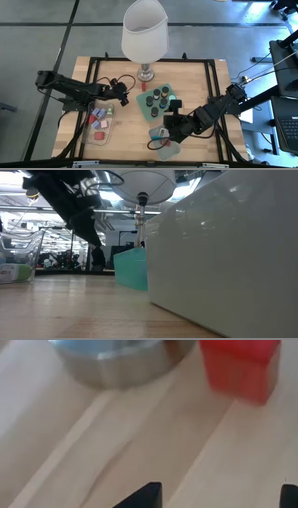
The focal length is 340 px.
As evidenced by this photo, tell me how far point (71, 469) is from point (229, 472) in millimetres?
110

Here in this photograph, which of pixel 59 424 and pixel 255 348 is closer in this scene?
pixel 255 348

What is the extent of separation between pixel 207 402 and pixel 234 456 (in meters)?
0.046

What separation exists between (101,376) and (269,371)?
0.123 metres

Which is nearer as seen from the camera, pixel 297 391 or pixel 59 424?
pixel 297 391

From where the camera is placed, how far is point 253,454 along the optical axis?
0.214 meters

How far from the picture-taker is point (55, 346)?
0.852 ft

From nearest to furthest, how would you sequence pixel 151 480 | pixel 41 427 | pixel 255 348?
pixel 255 348 < pixel 151 480 < pixel 41 427

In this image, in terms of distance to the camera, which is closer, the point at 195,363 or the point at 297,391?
the point at 297,391

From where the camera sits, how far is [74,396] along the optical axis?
0.276 metres

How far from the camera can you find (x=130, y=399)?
0.855 ft

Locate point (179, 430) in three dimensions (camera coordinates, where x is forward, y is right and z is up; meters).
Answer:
(0.237, 0.022, -0.005)

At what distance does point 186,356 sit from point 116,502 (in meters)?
0.122

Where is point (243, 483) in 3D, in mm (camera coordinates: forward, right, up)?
(207, 59, -37)

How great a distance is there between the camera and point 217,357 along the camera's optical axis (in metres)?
0.208

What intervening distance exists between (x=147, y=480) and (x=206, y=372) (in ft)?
0.269

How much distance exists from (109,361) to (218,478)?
0.110 metres

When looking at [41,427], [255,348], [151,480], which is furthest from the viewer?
[41,427]

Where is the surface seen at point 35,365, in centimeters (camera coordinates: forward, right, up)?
(30.4, -9.5, 4.9)

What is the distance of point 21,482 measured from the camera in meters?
0.251

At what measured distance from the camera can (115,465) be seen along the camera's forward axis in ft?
0.778

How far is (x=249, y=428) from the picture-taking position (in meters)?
0.224

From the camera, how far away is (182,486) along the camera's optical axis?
217 mm
